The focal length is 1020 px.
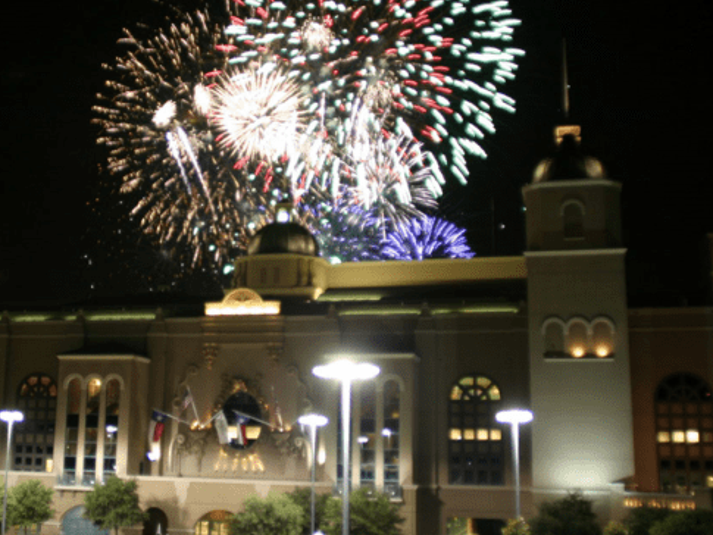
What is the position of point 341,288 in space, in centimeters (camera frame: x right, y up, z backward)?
(-108, -156, -7424)

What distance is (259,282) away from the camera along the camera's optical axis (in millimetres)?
72627

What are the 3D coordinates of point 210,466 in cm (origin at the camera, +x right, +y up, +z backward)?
(-918, -1257, -6390)

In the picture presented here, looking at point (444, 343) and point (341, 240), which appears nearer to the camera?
point (444, 343)

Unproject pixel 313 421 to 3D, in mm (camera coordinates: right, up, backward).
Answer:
(-1741, -6248, -41423)

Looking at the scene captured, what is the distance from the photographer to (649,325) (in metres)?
61.1

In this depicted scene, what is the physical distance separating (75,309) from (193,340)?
1193cm

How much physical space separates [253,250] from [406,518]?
79.9 feet

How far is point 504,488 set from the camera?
5975 centimetres

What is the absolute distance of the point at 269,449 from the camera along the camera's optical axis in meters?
63.3

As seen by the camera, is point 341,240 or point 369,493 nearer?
point 369,493

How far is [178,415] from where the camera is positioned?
65205 millimetres

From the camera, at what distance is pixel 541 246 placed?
199 ft

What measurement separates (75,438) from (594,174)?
1436 inches

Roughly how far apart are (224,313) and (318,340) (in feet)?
21.8

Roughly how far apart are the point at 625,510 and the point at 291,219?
32.7 metres

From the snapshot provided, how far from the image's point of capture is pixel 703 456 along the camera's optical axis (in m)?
59.4

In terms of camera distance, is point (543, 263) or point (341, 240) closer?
point (543, 263)

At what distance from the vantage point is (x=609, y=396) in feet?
191

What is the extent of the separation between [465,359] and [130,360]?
21.3m

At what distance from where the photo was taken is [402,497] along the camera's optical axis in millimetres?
58833
